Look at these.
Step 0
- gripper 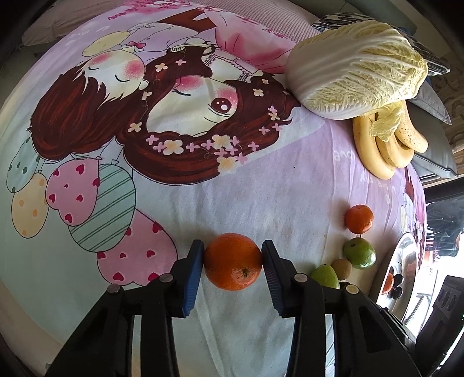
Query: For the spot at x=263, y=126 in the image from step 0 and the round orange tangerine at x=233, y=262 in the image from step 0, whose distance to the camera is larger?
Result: The spot at x=263, y=126 in the image from step 0 lies farther out.
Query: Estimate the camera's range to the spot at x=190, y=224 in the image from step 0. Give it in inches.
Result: About 5.1 inches from the camera.
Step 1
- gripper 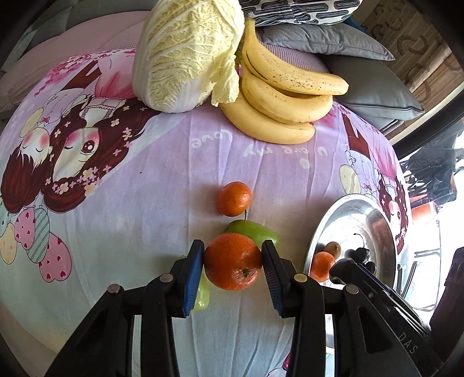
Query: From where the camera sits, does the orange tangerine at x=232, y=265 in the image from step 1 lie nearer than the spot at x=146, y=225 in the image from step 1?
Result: yes
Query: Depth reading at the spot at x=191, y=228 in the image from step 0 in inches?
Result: It's 5.1 inches away.
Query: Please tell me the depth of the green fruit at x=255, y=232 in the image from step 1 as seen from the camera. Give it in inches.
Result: Its depth is about 6.4 inches.
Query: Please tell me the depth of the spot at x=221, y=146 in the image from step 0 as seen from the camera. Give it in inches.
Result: The depth is 5.8 inches.
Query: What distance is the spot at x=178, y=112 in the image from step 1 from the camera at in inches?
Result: Roughly 8.0 inches from the viewpoint.
